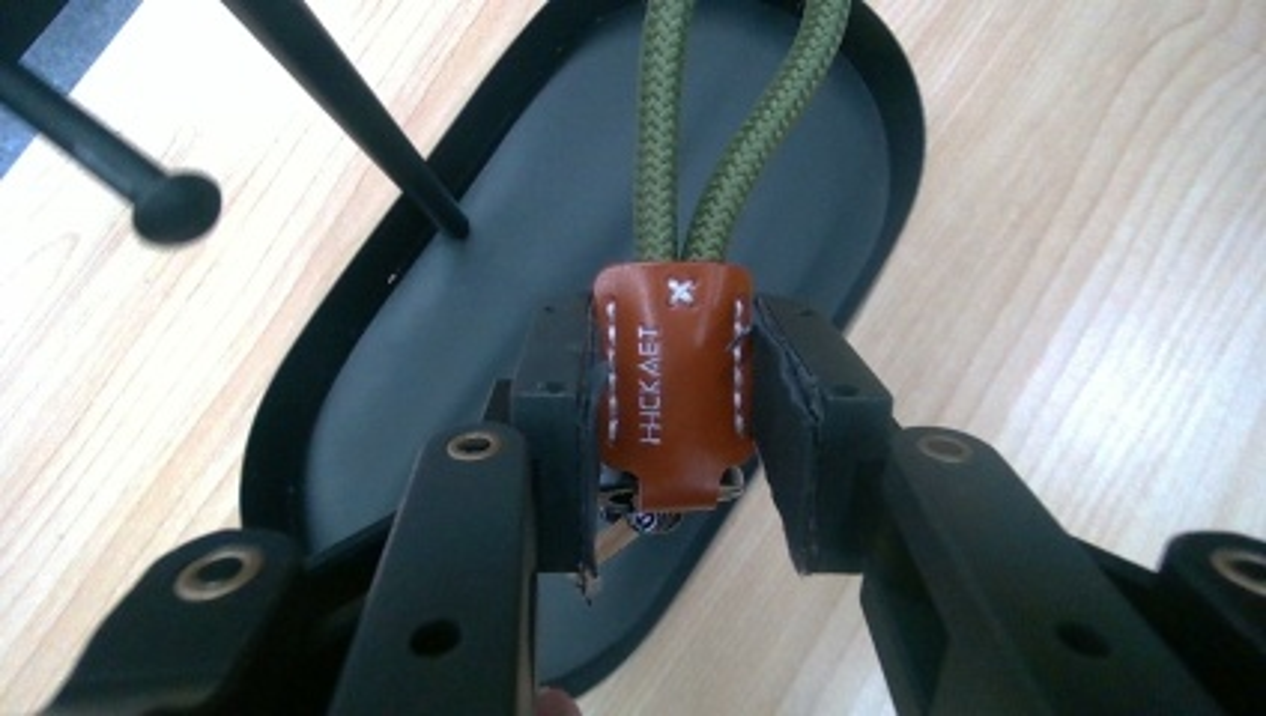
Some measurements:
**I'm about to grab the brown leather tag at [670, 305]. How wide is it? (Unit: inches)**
0.8 in

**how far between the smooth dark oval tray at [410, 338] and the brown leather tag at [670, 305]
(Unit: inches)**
7.2 in

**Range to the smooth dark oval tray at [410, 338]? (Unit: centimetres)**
25.1 cm

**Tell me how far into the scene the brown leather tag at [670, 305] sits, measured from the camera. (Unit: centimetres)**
9.1 cm

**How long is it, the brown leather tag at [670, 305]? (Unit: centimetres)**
3.6 cm

